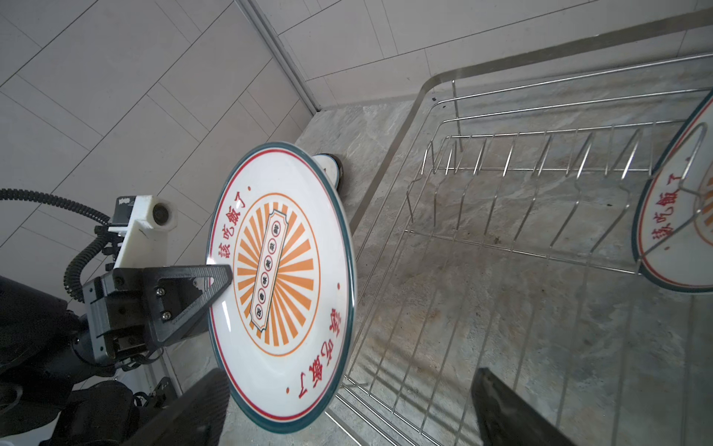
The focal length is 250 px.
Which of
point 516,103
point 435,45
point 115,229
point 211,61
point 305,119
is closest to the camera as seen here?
point 115,229

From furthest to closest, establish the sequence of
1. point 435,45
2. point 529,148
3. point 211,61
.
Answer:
1. point 211,61
2. point 435,45
3. point 529,148

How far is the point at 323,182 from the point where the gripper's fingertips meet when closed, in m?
0.090

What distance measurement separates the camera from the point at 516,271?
280mm

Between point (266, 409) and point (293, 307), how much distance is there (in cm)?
6.6

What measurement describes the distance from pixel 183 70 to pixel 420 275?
675 millimetres

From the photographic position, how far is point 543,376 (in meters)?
0.227

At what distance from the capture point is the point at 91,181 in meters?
0.519

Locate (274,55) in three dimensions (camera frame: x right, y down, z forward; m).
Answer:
(-0.194, -0.484, 0.701)

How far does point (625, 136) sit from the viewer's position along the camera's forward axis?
0.962ft

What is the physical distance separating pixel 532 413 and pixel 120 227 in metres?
0.329

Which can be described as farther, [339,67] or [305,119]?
[305,119]

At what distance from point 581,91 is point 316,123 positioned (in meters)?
0.578

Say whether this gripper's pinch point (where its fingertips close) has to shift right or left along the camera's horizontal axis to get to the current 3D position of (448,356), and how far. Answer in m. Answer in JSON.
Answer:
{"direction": "right", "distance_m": 0.116}

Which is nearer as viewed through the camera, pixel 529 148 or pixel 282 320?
pixel 282 320

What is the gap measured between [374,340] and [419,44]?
0.521 m

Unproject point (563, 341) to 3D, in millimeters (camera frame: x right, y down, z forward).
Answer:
(205, 87, 232)

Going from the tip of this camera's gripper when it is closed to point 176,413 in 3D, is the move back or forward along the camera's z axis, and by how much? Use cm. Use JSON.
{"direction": "back", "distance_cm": 2.4}

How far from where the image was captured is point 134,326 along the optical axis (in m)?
0.210

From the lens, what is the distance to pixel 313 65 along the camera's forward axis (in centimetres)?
68.5

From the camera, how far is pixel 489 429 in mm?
80

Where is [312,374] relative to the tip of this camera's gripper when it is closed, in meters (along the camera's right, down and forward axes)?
(-0.016, 0.022, 0.051)

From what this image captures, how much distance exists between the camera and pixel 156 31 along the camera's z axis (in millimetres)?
534

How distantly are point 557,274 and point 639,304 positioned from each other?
2.30 inches

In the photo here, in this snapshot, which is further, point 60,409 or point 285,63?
point 285,63

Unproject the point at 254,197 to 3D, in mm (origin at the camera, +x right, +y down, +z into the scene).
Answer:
(-70, -32, 199)

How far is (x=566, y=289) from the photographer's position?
0.250 m
